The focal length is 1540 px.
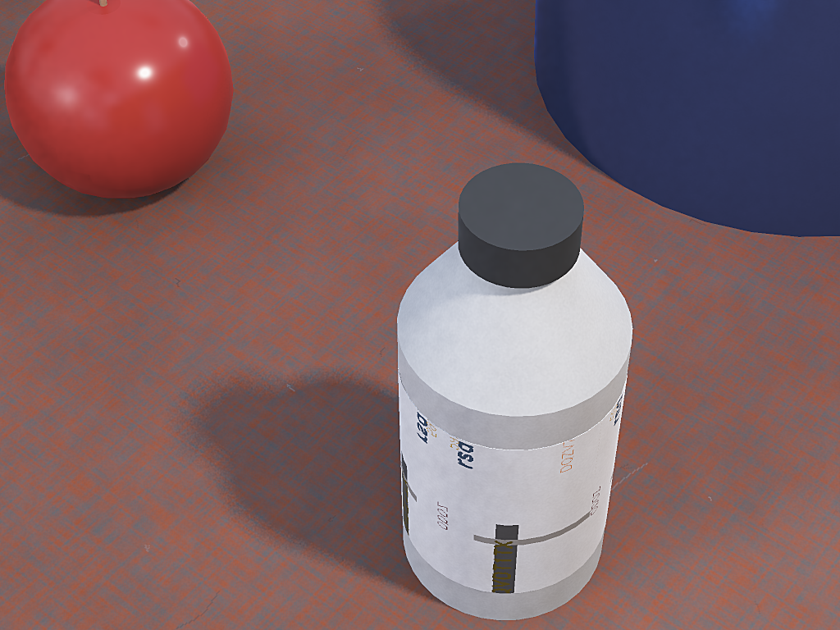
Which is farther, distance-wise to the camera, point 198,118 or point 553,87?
point 553,87

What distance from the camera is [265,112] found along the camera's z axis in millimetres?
603

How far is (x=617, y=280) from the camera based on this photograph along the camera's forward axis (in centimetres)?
54.2

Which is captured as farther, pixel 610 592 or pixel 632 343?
pixel 632 343

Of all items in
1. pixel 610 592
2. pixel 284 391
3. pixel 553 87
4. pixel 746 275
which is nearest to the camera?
pixel 610 592

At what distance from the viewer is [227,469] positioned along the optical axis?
0.488m

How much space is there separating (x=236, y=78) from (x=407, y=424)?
250 mm

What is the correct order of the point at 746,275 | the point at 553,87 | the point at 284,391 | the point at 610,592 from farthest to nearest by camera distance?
1. the point at 553,87
2. the point at 746,275
3. the point at 284,391
4. the point at 610,592

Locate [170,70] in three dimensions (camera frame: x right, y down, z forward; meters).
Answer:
(-0.085, -0.083, 0.523)

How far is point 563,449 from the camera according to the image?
393 millimetres

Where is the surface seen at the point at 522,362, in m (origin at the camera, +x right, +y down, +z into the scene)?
(0.025, 0.012, 0.375)

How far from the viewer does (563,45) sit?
0.565 meters

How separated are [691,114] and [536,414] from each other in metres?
0.187

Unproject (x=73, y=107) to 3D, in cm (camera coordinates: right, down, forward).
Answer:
(-11.7, -7.0, 51.9)

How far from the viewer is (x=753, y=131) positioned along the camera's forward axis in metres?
0.522

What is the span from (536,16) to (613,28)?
7.6 centimetres

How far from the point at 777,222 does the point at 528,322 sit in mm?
209

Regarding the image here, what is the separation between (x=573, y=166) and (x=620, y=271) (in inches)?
2.19

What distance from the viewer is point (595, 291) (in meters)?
0.384

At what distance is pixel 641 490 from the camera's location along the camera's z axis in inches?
18.96

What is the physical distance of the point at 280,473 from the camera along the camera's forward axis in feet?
1.599

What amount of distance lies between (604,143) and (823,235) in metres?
0.086

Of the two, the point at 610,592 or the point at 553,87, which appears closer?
the point at 610,592
